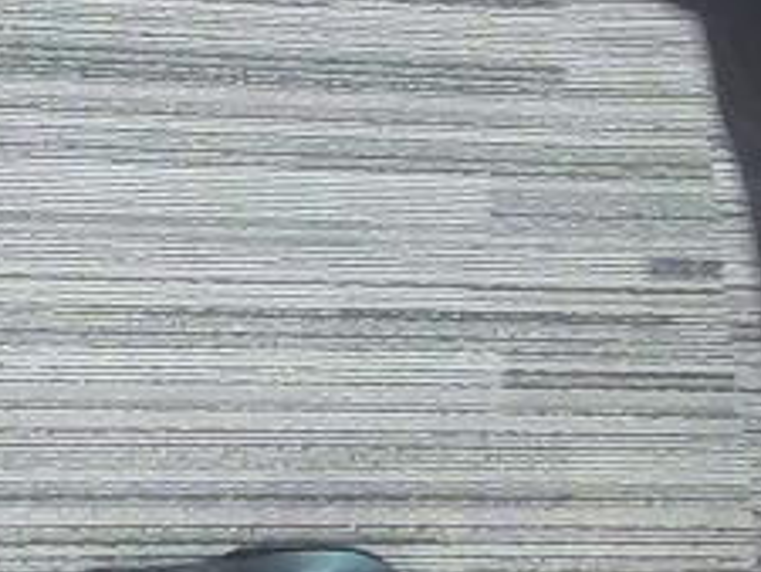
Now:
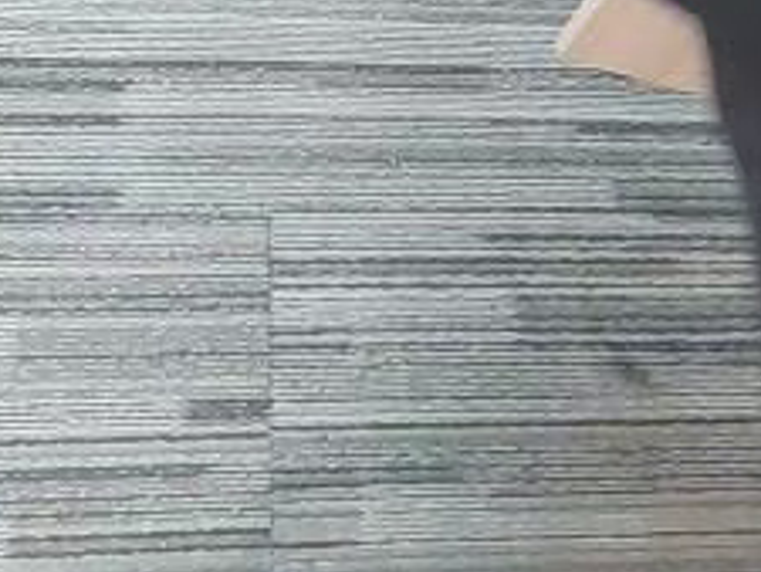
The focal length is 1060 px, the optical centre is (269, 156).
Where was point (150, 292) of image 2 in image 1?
[609, 158]
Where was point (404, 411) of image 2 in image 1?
out of view
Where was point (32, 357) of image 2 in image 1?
[509, 211]
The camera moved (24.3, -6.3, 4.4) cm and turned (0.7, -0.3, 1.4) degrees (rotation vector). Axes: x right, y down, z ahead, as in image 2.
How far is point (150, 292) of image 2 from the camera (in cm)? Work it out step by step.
Match in image 1: (609, 158)
Lens distortion: small
Without the rotation = (609, 158) rotated by (-0.7, 0.3, -1.4) degrees = (615, 163)
Shift in x = 615 - 150 = 465 px
Pixels from centre = 615 - 269 = 346 px
Depth = (focal length * move right - pixels from centre * move ahead) / shift = (1060 * 24.3 - 346 * 4.4) / 465 = (25758 - 1522.4) / 465 = 24235.6 / 465 = 52.1 cm
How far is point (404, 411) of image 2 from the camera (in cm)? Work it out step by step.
Match in image 1: out of view, so can't triangulate
Depth by eye: about 51.0 cm
